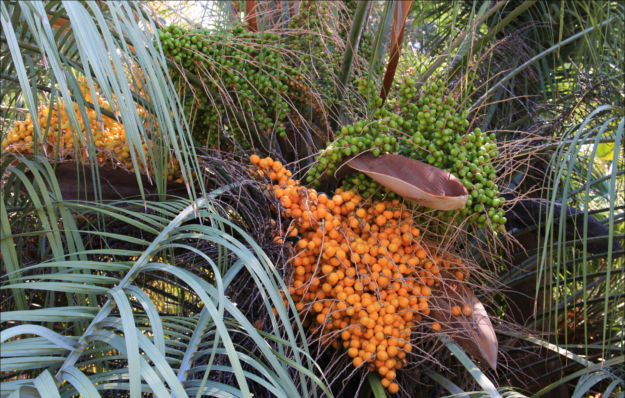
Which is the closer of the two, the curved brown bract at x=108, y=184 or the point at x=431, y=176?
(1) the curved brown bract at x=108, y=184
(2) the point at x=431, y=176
2
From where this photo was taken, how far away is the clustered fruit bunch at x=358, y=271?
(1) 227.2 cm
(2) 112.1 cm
2
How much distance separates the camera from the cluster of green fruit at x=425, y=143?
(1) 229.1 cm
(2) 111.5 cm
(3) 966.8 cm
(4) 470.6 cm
2
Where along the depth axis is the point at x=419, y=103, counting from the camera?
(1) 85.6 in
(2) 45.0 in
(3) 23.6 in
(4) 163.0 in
2
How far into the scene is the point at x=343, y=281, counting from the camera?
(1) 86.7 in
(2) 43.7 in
2
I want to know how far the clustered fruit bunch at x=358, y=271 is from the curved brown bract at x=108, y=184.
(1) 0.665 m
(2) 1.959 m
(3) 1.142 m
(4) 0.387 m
1
